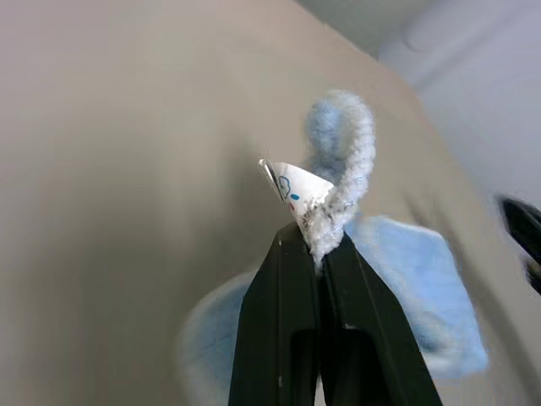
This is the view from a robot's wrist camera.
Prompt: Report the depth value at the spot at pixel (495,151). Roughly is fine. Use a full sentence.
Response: The distance from the camera to the spot at pixel (495,151) is 33 inches.

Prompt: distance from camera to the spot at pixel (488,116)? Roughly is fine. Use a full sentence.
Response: The estimated depth of the spot at pixel (488,116) from the camera is 33 inches.

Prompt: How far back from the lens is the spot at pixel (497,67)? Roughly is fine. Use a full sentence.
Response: The camera is separated from the spot at pixel (497,67) by 33 inches.

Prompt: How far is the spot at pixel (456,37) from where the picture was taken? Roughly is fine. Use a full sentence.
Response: The camera is separated from the spot at pixel (456,37) by 34 inches.

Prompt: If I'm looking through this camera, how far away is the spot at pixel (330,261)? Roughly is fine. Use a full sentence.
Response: The scene depth at the spot at pixel (330,261) is 3 inches.

